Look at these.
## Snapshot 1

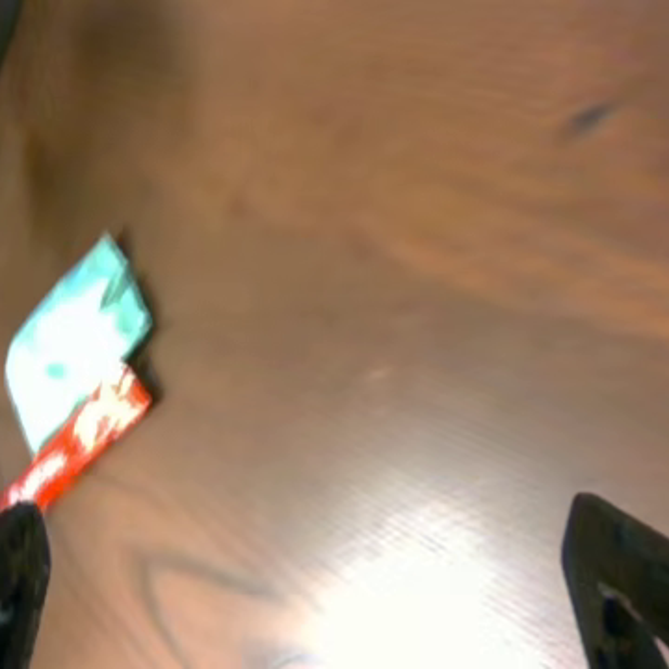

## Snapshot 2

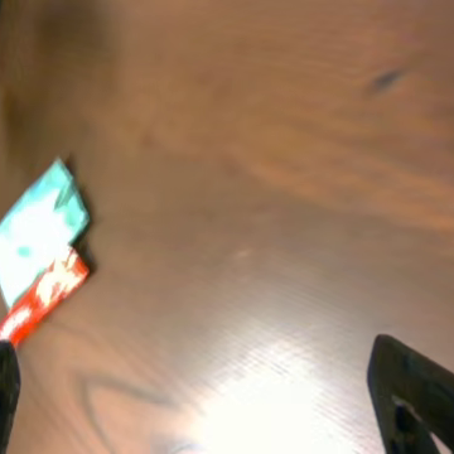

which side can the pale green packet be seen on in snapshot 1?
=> left
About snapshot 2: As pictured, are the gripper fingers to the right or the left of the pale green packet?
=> right
